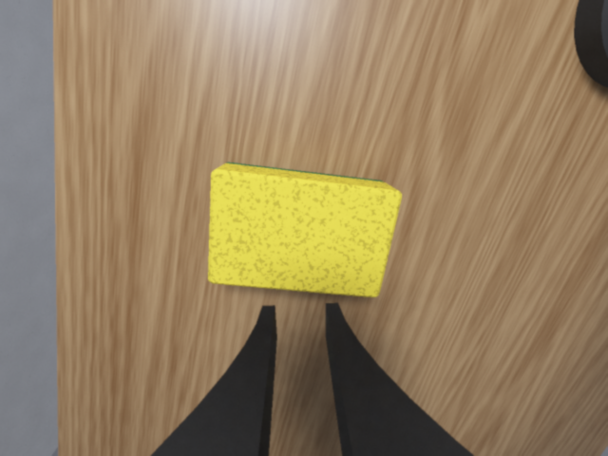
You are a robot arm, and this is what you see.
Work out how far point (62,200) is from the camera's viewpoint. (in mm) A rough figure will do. 200
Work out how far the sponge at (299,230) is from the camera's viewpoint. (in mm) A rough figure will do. 176
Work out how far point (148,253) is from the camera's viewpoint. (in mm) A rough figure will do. 215
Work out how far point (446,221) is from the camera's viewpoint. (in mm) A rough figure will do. 218
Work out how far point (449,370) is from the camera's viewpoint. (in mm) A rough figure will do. 262
